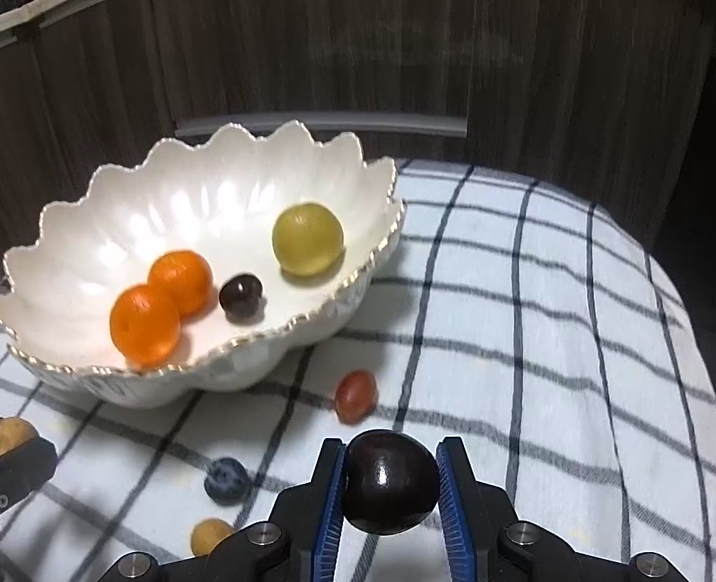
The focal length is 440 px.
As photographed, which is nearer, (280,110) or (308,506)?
(308,506)

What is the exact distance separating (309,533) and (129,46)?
0.950 meters

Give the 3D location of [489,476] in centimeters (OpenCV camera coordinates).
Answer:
(5.9, 8.4, 18.0)

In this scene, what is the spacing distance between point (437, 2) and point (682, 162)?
0.496 m

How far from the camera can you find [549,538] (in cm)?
6.9

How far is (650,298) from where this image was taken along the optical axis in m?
0.258

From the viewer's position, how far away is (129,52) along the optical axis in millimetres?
712

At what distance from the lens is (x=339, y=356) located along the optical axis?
247 millimetres

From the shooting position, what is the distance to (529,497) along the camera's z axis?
0.169m

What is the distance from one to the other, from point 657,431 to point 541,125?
2.070ft

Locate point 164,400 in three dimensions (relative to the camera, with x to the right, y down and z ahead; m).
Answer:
(-0.093, 0.050, 0.191)

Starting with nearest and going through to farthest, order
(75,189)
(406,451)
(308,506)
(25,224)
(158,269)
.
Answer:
1. (308,506)
2. (406,451)
3. (158,269)
4. (25,224)
5. (75,189)

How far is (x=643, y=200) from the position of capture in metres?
0.700

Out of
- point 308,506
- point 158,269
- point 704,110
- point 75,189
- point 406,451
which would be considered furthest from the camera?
point 75,189

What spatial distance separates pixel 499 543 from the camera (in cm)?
7.1

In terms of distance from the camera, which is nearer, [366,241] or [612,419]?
[612,419]

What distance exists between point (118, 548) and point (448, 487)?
0.168 metres

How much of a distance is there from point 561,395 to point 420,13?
2.090ft

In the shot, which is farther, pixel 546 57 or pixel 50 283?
pixel 546 57

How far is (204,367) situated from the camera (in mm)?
166

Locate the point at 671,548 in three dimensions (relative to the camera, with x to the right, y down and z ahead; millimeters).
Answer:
(138, 111, 132)

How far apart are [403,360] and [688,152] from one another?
27.03 inches

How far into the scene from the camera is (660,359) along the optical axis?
0.219 meters
